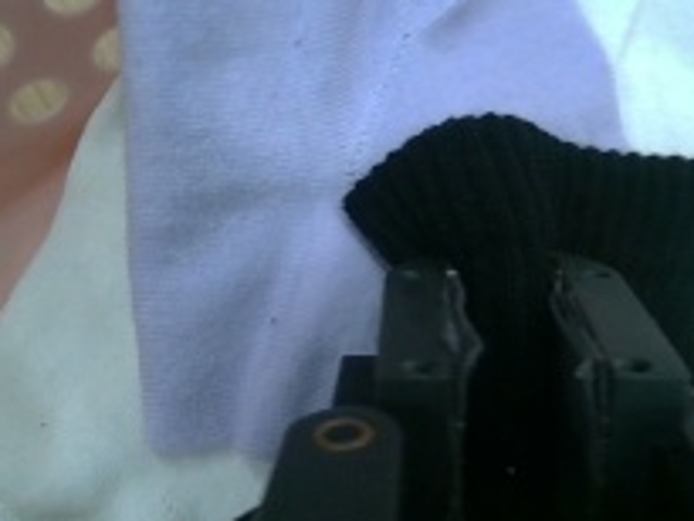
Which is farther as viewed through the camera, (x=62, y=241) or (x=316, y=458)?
(x=62, y=241)

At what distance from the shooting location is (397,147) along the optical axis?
0.339 ft

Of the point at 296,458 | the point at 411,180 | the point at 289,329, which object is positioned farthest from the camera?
the point at 289,329

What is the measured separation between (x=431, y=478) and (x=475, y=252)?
3.2cm

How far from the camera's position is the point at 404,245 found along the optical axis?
0.10 m

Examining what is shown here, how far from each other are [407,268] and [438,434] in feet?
0.09

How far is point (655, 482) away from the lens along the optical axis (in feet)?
0.24

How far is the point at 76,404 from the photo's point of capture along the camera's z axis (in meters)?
0.13

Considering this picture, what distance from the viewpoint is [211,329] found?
11.5cm

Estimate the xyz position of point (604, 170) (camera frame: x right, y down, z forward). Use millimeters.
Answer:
(38, -13, 104)

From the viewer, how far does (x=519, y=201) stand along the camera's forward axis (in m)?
0.10

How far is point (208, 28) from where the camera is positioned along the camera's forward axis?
4.16 inches

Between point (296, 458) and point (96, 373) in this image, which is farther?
point (96, 373)

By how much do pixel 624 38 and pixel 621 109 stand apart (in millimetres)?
13

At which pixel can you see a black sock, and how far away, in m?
(546,197), 0.098 m

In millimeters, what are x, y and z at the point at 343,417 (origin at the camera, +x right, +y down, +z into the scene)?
(0, 16, 75)

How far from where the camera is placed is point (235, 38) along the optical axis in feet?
0.35

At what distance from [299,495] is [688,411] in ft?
0.14
